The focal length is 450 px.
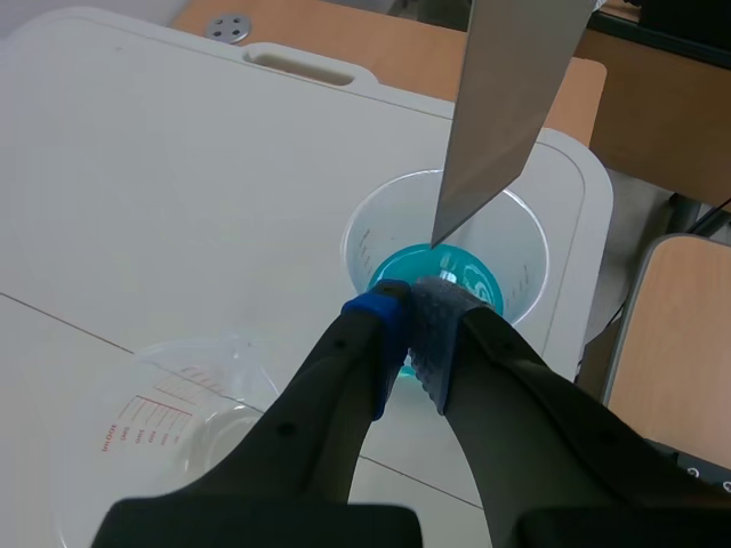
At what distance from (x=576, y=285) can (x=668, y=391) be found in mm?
274

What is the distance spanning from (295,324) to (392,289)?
0.174 metres

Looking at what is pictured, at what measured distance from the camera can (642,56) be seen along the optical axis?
0.760 metres

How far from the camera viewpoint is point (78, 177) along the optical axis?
13.74 inches

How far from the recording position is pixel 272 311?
292mm

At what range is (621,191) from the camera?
49.36 inches

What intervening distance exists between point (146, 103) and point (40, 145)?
91mm

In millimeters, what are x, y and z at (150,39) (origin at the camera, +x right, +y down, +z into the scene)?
(-206, -230, 418)

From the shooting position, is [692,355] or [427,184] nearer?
[427,184]

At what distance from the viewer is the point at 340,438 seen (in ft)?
0.259

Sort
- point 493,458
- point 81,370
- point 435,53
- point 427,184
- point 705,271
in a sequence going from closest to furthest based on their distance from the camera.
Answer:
point 493,458 → point 427,184 → point 81,370 → point 705,271 → point 435,53

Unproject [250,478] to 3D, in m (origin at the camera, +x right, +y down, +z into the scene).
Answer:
(-0.016, 0.026, 0.060)

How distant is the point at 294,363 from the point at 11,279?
0.214 meters

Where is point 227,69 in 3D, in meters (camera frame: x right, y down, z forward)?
(-0.125, -0.190, 0.395)

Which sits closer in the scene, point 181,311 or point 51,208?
point 181,311

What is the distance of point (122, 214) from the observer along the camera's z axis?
1.089 ft

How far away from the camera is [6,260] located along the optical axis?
31.8 cm

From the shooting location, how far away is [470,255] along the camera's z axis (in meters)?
0.264

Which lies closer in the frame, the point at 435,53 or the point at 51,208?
the point at 51,208

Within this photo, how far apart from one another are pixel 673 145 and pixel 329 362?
1.043 m

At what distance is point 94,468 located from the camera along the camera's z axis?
0.249m

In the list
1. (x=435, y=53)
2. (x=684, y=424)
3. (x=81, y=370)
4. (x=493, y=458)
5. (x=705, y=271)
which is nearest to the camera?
(x=493, y=458)

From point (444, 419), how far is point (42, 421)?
240 millimetres
